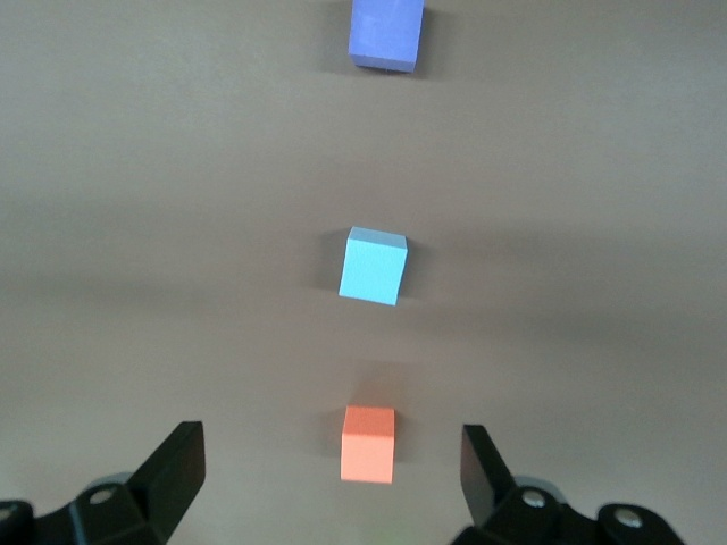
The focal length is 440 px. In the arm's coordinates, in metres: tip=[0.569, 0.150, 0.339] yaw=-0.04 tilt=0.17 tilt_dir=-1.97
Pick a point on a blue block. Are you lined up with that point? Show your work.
Blue block: pixel (375, 260)
Spot straight below the gripper: (368, 258)
Offset right in the picture ≈ 0.007 m
Offset up in the picture ≈ -0.002 m
Picture right, in the arm's axes = (cos(yaw), sin(yaw)) = (cos(-0.04), sin(-0.04)) = (0.999, -0.040)
Picture up, in the arm's axes = (-sin(yaw), cos(yaw)) = (0.040, 0.999)
Move = offset right × picture right + offset up × picture up = 0.007 × (0.999, -0.040) + (-0.002) × (0.040, 0.999) = (0.007, -0.002) m
Goal = tip + move = (0.569, 0.150) + (0.007, -0.002) = (0.576, 0.148) m
Length of the move = √(0.007² + (-0.002)²) = 0.007 m
Lined up (within 0.02 m)? 0.007 < 0.02, so yes
